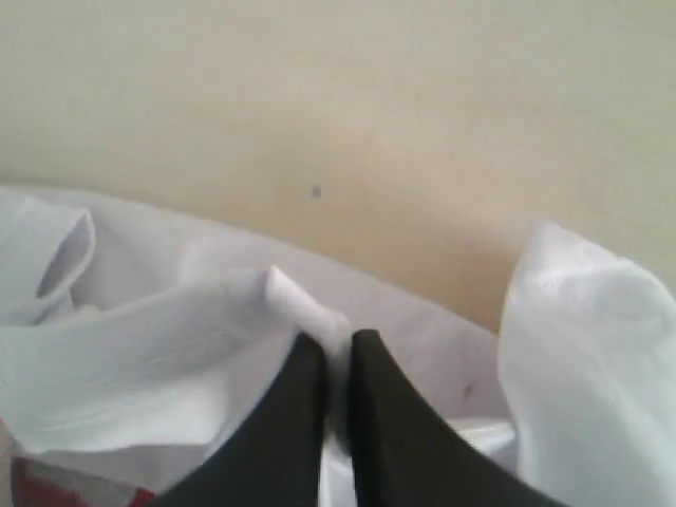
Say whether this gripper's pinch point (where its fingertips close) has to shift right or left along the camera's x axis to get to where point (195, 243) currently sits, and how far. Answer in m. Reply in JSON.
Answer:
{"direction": "left", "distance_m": 0.059}

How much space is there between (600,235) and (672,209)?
3.1 cm

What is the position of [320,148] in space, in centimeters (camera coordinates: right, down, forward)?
(-0.7, -3.3, 21.6)

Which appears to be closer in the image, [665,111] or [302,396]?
[302,396]

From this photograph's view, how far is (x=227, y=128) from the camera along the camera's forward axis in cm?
21.9

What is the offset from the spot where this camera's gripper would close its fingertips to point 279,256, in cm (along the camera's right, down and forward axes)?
(-2.5, -2.2, 9.6)

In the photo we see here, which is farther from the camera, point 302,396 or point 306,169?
point 306,169

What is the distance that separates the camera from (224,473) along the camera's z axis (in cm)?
6.6

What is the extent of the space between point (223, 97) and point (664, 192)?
0.609ft

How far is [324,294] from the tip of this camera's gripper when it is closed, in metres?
0.095

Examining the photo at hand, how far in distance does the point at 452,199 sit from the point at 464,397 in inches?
3.15

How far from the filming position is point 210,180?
0.720 feet

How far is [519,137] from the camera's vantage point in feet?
0.697

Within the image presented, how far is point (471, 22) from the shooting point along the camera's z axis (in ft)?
0.711

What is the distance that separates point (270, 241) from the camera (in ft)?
0.712

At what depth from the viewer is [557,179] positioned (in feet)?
0.695

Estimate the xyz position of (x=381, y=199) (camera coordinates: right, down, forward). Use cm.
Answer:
(1.9, -1.2, 21.6)

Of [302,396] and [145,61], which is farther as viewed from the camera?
[145,61]

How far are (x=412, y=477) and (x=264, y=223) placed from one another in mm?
162

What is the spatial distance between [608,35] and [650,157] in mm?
53

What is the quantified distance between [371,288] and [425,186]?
0.157ft

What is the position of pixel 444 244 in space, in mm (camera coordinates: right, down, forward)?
(44, 6, 216)

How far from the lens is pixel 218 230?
217 millimetres

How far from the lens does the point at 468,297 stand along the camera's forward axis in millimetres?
216

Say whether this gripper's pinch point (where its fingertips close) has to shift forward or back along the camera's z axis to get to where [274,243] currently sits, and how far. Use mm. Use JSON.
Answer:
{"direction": "forward", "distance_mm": 97}
